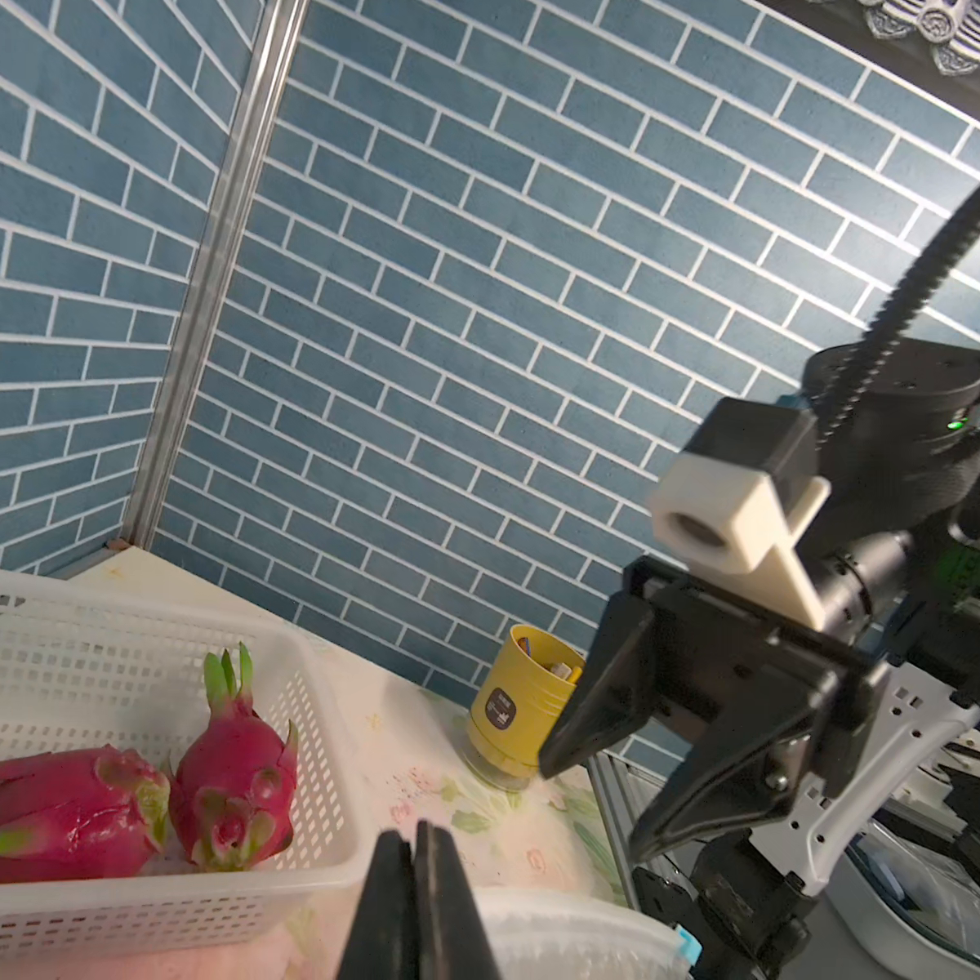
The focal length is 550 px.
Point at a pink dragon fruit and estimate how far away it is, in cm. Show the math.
Location: (236, 781)
Edge pixels: (185, 753), (298, 763)
Span in pixels = √((298 − 185)² + (763 − 753)²) = 113 px
Actual span ≈ 8.0 cm
Depth = focal length × actual span / span in pixels = 550 × 8.0 / 113 = 38.9 cm
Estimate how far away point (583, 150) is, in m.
0.614
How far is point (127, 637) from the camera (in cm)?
47.1
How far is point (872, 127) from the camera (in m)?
0.577
